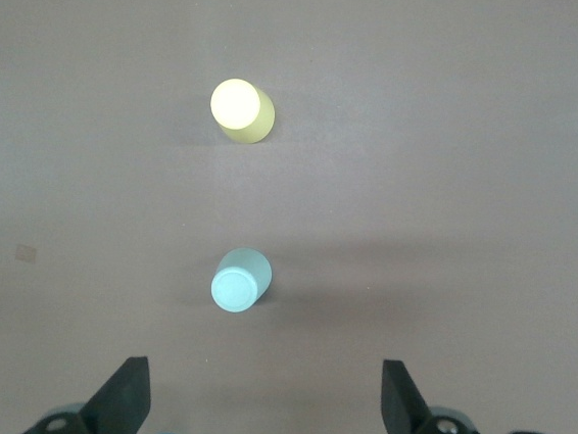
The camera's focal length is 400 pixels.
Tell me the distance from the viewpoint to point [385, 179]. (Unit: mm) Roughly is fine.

530 mm or so.

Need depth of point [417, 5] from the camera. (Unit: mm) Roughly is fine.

The camera is 507 mm from point [417, 5].

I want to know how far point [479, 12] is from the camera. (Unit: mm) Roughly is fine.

The depth is 502 mm.

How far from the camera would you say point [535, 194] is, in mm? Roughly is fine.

Approximately 519 mm.

